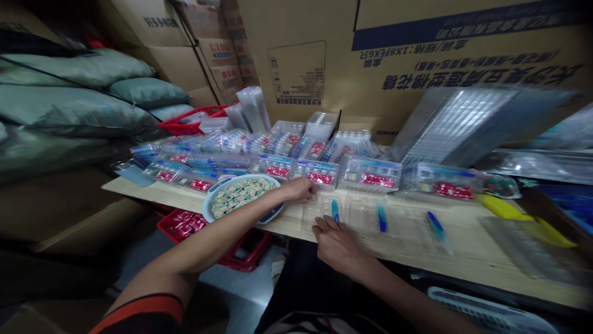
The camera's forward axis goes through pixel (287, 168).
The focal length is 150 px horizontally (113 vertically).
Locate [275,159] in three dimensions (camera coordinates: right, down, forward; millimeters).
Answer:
(-47, -46, 555)

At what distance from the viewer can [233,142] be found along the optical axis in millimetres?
666

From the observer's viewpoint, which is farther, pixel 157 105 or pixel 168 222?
pixel 157 105

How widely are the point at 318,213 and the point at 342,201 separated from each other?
0.095 meters

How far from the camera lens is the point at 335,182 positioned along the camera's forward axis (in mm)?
462

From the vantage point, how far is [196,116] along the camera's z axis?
3.453ft

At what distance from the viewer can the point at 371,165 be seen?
16.81 inches

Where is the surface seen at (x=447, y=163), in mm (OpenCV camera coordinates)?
(529, -25, 486)

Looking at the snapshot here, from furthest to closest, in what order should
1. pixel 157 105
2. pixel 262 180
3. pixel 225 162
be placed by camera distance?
pixel 157 105 → pixel 225 162 → pixel 262 180

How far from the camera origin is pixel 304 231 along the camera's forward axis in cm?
38.9

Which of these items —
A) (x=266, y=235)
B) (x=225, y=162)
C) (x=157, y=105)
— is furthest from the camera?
(x=157, y=105)

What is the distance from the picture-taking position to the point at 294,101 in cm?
69.1

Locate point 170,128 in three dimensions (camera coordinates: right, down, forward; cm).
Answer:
(-77.3, -35.0, 97.1)

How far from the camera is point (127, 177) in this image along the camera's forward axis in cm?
60.2

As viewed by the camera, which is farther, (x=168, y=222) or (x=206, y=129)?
(x=206, y=129)

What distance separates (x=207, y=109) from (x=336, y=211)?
4.424 feet

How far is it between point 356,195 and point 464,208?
28.2 centimetres

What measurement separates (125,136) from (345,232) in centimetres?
126.3

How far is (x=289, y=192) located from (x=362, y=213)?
0.252 meters

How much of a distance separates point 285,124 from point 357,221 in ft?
1.994

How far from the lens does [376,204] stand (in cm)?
43.9

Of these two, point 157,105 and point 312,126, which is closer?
point 312,126

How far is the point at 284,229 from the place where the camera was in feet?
1.320
